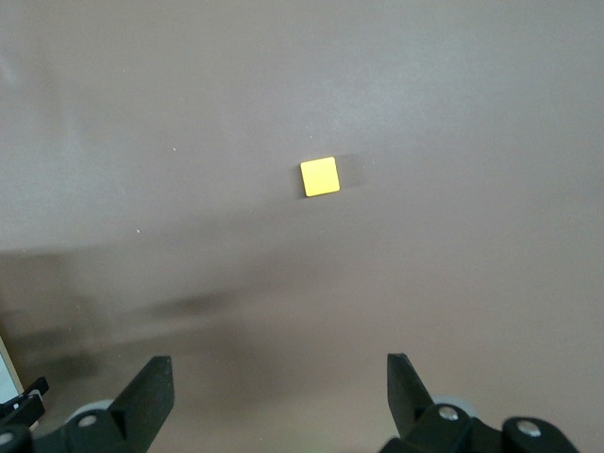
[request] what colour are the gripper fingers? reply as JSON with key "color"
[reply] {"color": "black"}
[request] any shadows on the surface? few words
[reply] yes, soft ones at lower left
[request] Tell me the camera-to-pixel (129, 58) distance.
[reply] Around 551 mm.
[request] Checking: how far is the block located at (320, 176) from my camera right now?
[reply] That's 535 mm.
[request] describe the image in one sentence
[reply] A small yellow block sits on a plain grey-brown surface, with black gripper fingers visible along the bottom edge.
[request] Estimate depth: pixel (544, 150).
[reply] Around 553 mm.
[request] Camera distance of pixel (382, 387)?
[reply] The camera is 647 mm from pixel (382, 387).
